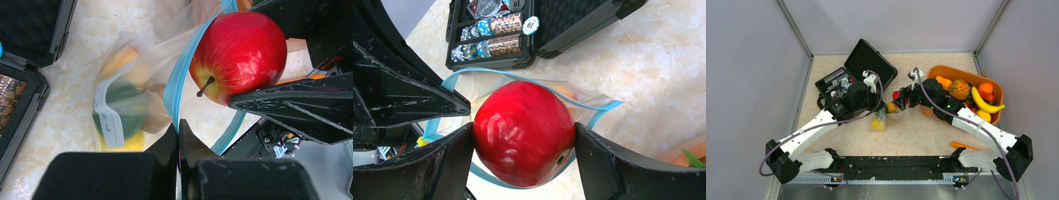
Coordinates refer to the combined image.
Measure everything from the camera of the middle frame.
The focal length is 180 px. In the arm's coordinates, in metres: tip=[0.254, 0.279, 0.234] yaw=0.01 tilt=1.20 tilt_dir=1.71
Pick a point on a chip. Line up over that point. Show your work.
Chip: at (530, 25)
Going straight down, the gripper lands at: (524, 125)
Offset right in the image ≈ -0.038 m (as if seen from straight overhead; perspective puts the point's pixel right of the landing spot)
Offset up in the image ≈ 0.230 m
Image right, in the arm's axes = (cos(yaw), sin(yaw)) = (cos(0.01), sin(0.01)) = (1.000, 0.010)
Image up, in the arm's axes = (-sin(yaw), cos(yaw)) = (-0.010, 1.000)
Move = offset right * image right + offset up * image up = -0.038 * (1.000, 0.010) + 0.230 * (-0.010, 1.000) = (-0.040, 0.230) m
Goal = tip + move = (0.254, 0.279) + (-0.040, 0.230) = (0.214, 0.509) m
Length of the move = sqrt((-0.040)^2 + 0.230^2) = 0.233 m
Lined up to begin with (within 0.02 m)? 0.233 >= 0.02, so no
